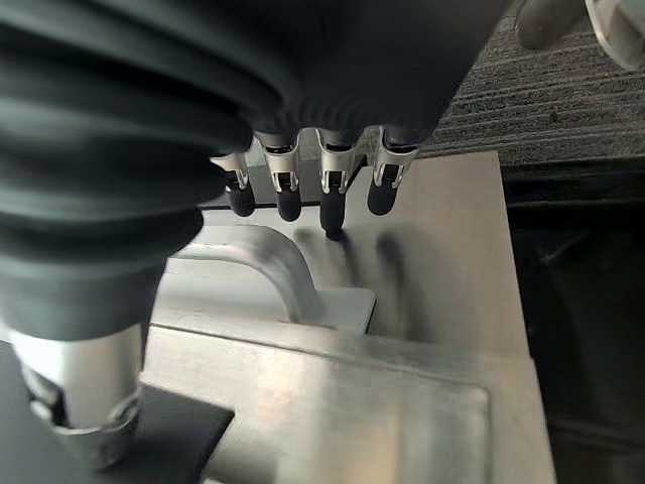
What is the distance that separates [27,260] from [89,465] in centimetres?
5.4

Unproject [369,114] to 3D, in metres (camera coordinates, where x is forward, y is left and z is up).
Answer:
(0.084, -0.017, 0.038)

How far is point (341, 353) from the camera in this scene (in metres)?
0.121

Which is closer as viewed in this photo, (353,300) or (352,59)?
(352,59)

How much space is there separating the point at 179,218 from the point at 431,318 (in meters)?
0.117

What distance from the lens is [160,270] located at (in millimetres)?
62

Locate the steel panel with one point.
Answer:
(432, 282)

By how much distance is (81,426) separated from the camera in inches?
2.44

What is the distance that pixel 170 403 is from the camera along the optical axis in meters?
0.084

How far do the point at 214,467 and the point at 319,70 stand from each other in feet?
0.370

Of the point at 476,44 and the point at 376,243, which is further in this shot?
the point at 376,243

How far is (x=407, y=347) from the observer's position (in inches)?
4.97

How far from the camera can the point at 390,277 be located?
0.513ft

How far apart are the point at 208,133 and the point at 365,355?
3.91 inches

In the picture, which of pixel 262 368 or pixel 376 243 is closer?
pixel 262 368

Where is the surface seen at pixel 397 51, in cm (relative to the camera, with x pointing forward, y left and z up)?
(6.2, -1.8, 4.0)

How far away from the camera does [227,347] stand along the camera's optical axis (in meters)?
0.122

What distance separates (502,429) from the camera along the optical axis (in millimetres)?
89
